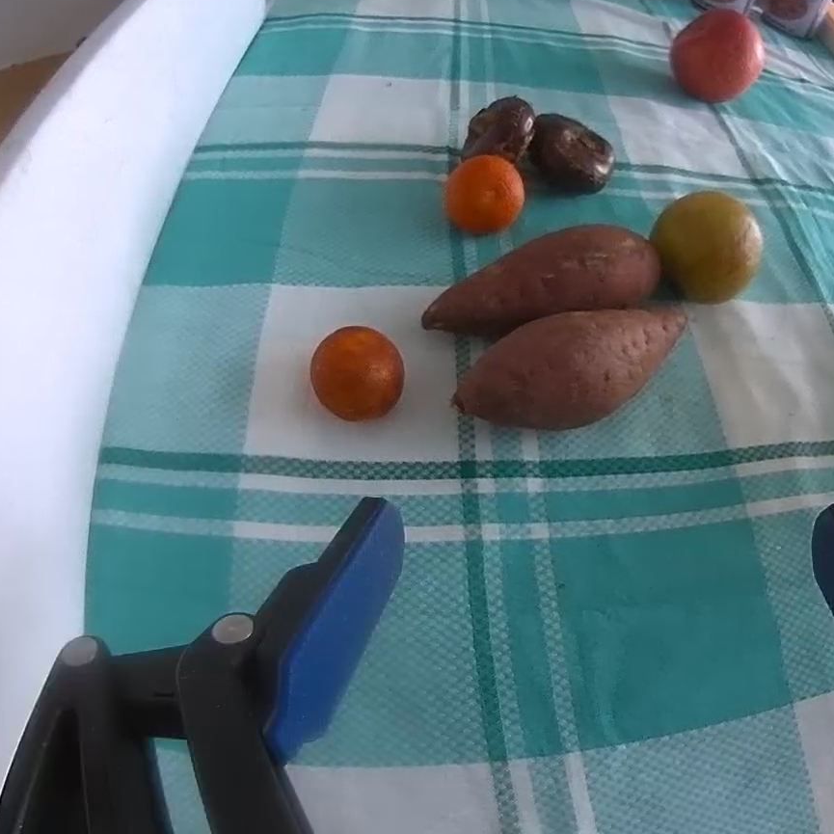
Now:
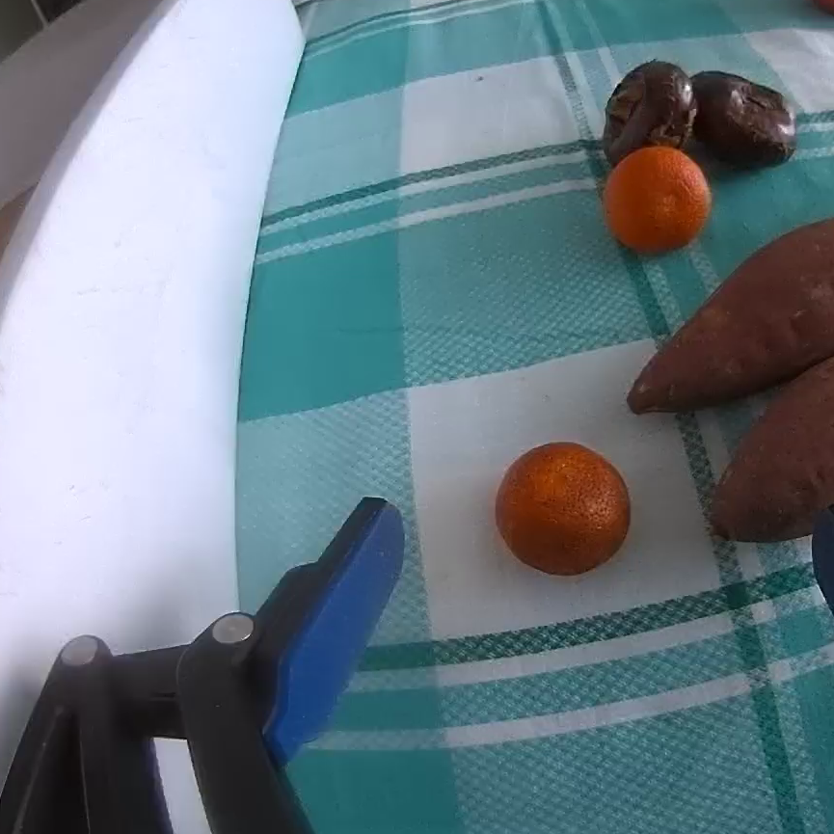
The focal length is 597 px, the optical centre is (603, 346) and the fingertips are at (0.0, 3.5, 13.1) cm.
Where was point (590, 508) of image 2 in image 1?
[372, 364]
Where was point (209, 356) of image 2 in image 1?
[132, 232]
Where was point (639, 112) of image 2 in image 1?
[490, 130]
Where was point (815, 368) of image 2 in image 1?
[554, 314]
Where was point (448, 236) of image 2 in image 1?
[330, 191]
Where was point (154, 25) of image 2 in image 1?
out of view
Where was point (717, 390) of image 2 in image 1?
[483, 318]
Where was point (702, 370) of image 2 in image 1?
[474, 301]
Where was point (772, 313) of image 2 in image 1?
[531, 272]
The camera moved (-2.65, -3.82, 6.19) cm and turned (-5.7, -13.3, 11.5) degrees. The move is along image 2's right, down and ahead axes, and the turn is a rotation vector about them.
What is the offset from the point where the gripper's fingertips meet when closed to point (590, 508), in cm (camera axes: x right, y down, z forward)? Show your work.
Same point in image 1: (372, 364)
Lens distortion: small
Corrected for the turn = (372, 364) rotated by (5.7, 13.3, -11.5) degrees = (522, 335)
Disparity in y = 335 - 508 = -173 px
Pixels from centre = 335 - 346 = -11 px
Depth = (focal length · move down - pixels from centre · move ahead) / disparity = (597 · (-3.82) - (-11) · 6.19) / (-173) = (-2280.54 - (-68.09)) / (-173) = -2212.45 / (-173) = 12.8 cm
Right of the camera = (x - centre x) · depth / focal length = (590 - 603) · 12.8 / 597 = -0.3 cm
Down from the camera = (y - centre y) · depth / focal length = (508 - 346) · 12.8 / 597 = 3.5 cm
From the fingertips = (right, down, depth) - fingertips = (-0.3, 3.5, 12.8) - (0.0, 3.5, 13.1) = (-0.3, 0.0, -0.3) cm
Between the fingers? yes
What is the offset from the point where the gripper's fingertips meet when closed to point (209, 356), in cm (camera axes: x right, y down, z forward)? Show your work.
Same point in image 1: (132, 232)
Lens distortion: too large to triangulate
Depth by eye ≈ 16.2 cm
Right of the camera ≈ -12.7 cm
Down from the camera ≈ 0.3 cm
From the fingertips = (right, down, depth) - fingertips = (-12.7, 0.3, 16.2) - (0.0, 3.5, 13.1) = (-12.7, -3.2, 3.1) cm
Between the fingers? no
